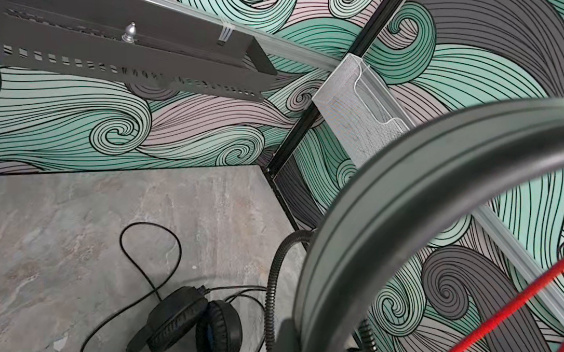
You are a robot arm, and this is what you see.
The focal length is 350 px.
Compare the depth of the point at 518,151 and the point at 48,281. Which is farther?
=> That's the point at 48,281.
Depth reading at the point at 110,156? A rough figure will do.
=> I'd say 80 cm.
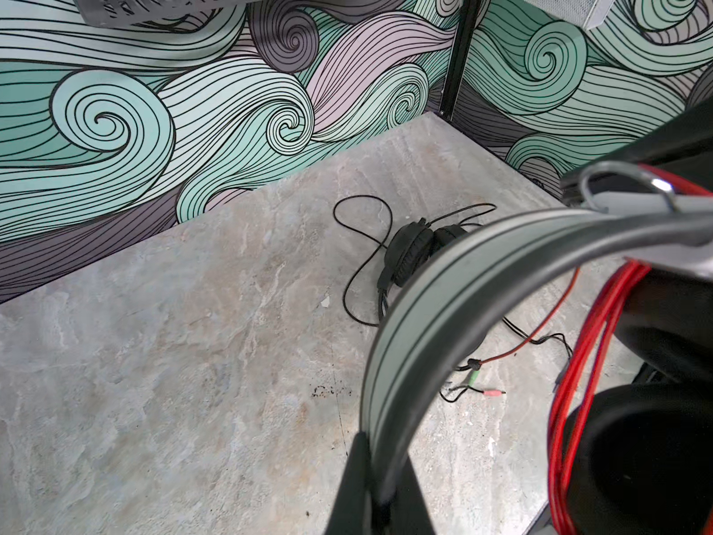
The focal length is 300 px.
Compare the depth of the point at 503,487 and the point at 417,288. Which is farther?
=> That's the point at 503,487.
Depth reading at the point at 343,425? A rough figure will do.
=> I'd say 41 cm.
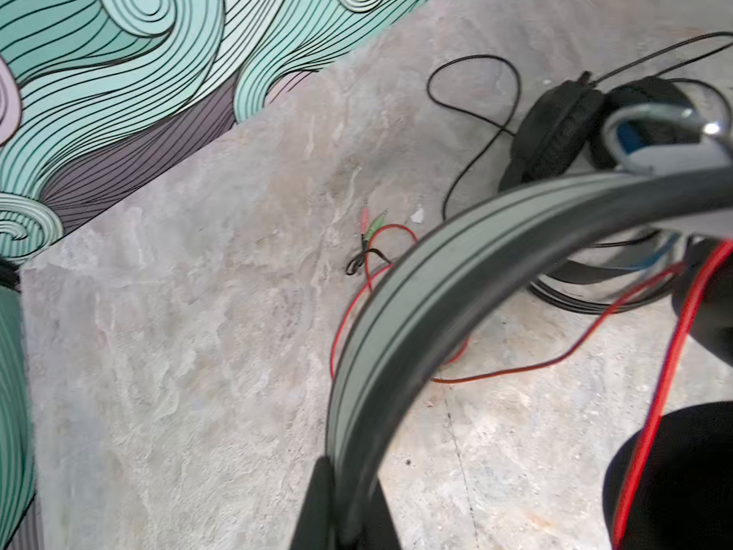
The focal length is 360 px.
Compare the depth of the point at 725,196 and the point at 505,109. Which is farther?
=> That's the point at 505,109.
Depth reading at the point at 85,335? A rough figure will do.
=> I'd say 47 cm.
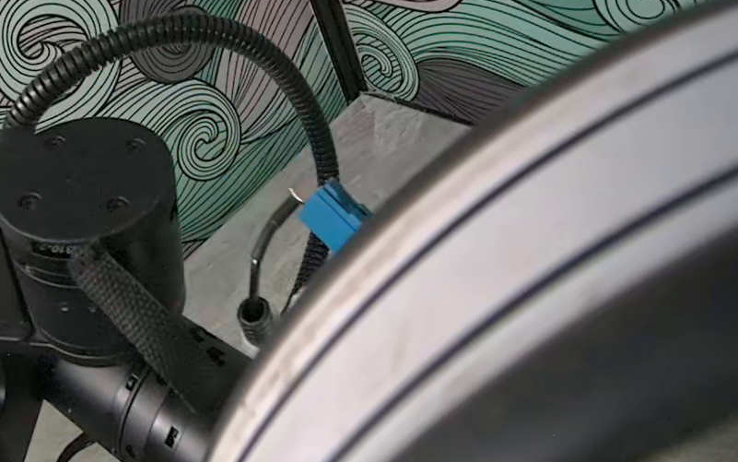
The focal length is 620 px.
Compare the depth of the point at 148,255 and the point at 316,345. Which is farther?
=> That's the point at 148,255.
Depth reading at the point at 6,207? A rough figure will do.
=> I'd say 17 cm.
